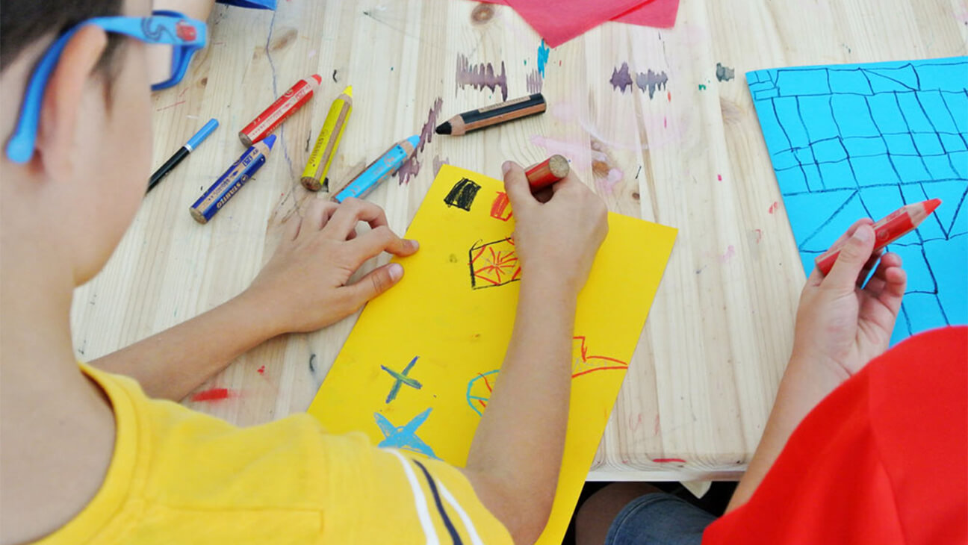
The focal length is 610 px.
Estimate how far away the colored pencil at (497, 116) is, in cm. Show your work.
Opposite edges: (435, 131), (545, 101)
Actual size parallel to the image plane ~ 13.8 cm
Apparent size = sqrt((545 - 435)**2 + (131 - 101)**2) = 114 px
Depth = focal length * actual size / apparent size = 610 * 13.8 / 114 = 73.8 cm
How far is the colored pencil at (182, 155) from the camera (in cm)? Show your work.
Opposite edges: (147, 187), (218, 120)
Actual size parallel to the image plane ~ 11.7 cm
Apparent size = sqrt((218 - 147)**2 + (187 - 120)**2) = 98 px
Depth = focal length * actual size / apparent size = 610 * 11.7 / 98 = 72.8 cm
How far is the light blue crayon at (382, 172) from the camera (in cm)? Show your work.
Opposite edges: (338, 202), (419, 135)
Actual size parallel to the image plane ~ 12.1 cm
Apparent size = sqrt((419 - 338)**2 + (202 - 135)**2) = 105 px
Depth = focal length * actual size / apparent size = 610 * 12.1 / 105 = 70.3 cm
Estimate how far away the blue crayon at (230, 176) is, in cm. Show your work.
Opposite edges: (193, 218), (276, 136)
Actual size parallel to the image plane ~ 13.5 cm
Apparent size = sqrt((276 - 193)**2 + (218 - 136)**2) = 117 px
Depth = focal length * actual size / apparent size = 610 * 13.5 / 117 = 70.4 cm
